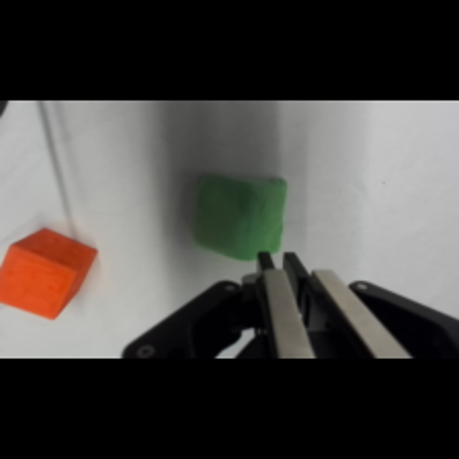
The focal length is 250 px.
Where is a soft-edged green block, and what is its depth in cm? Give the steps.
Pixel: (234, 218)
Opposite edges: (196, 215), (282, 221)
Size in the image = sqrt((282 - 196)^2 + (221 - 215)^2) = 86 px
Real size: about 8.6 cm
Depth = focal length * real size / size in the image = 250 * 8.6 / 86 = 25.0 cm
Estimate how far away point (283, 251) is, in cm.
29.4
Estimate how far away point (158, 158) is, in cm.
24.5
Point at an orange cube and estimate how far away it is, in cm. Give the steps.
Pixel: (39, 273)
Opposite edges: (27, 311), (59, 236)
Size in the image = sqrt((59 - 27)^2 + (311 - 236)^2) = 82 px
Real size: about 7.1 cm
Depth = focal length * real size / size in the image = 250 * 7.1 / 82 = 21.6 cm
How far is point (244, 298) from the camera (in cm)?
10.9
